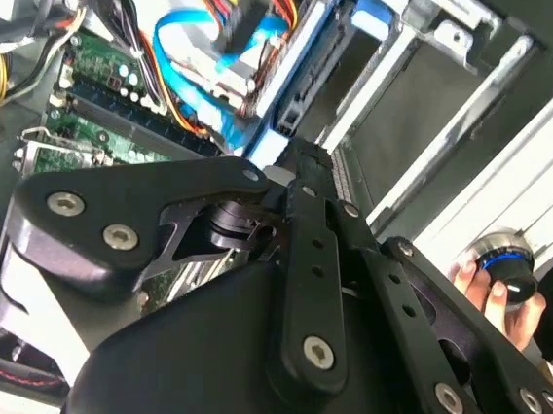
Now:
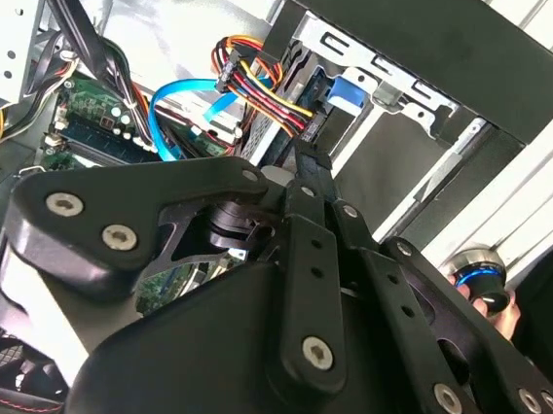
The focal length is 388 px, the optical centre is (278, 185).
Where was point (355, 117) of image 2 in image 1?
[382, 42]
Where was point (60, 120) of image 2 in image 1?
[66, 78]
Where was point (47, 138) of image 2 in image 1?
[51, 97]
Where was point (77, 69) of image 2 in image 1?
[84, 25]
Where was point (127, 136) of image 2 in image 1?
[134, 98]
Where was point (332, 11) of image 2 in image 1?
out of view
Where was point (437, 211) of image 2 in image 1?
[473, 152]
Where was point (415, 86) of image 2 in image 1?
out of view
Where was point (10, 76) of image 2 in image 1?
out of view
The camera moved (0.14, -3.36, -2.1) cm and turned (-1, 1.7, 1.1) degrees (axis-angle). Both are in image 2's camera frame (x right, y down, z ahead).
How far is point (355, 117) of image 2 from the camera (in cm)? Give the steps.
In image 1: (382, 42)
Lens distortion: small
With the camera's turn undone = (382, 42) rotated by (1, -1.7, -1.1) degrees = (368, 33)
Shift in y = 33 - 117 = -84 px
Pixels from centre = 33 - 185 = -152 px
Depth = (focal length * move down - pixels from centre * move ahead) / shift = (388 * (-3.36) - (-152) * (-2.1)) / (-84) = (-1303.68 - 319.2) / (-84) = -1622.88 / (-84) = 19.3 cm
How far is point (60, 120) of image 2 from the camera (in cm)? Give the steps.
In image 1: (66, 78)
Lens distortion: small
With the camera's turn undone = (66, 78) rotated by (1, -1.7, -1.1) degrees = (48, 73)
Shift in y = 73 - 120 = -47 px
Pixels from centre = 73 - 185 = -112 px
Depth = (focal length * move down - pixels from centre * move ahead) / shift = (388 * (-3.36) - (-112) * (-2.1)) / (-47) = (-1303.68 - 235.2) / (-47) = -1538.88 / (-47) = 32.7 cm
